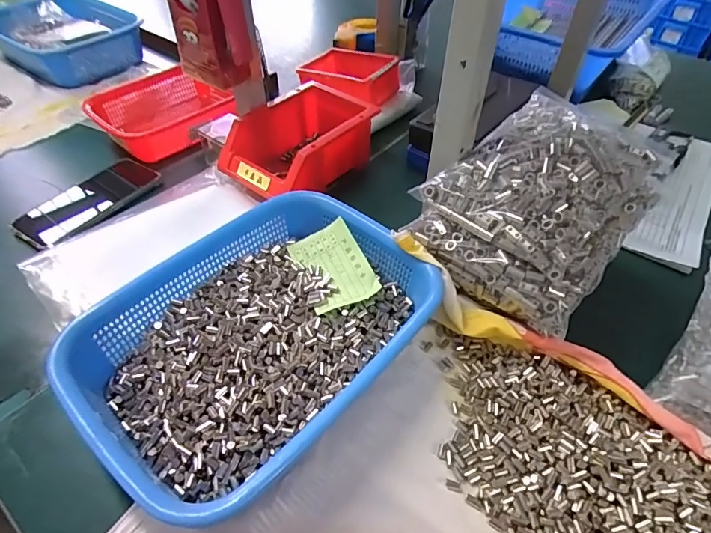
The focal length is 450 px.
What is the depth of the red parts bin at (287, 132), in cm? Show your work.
Opposite edges: (232, 178), (376, 106)
Real span: about 21.1 cm
Span in pixels = sqrt((376 - 232)^2 + (178 - 106)^2) = 161 px
Depth = focal length * real span / span in pixels = 450 * 21.1 / 161 = 59.0 cm
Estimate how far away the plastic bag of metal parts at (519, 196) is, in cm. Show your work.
Opposite edges: (589, 116), (469, 295)
Real span: about 20.7 cm
Span in pixels = sqrt((589 - 469)^2 + (295 - 116)^2) = 216 px
Depth = focal length * real span / span in pixels = 450 * 20.7 / 216 = 43.1 cm
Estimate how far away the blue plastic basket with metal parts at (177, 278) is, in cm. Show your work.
Opposite edges: (108, 472), (381, 224)
Real span: about 32.1 cm
Span in pixels = sqrt((381 - 108)^2 + (472 - 224)^2) = 369 px
Depth = focal length * real span / span in pixels = 450 * 32.1 / 369 = 39.1 cm
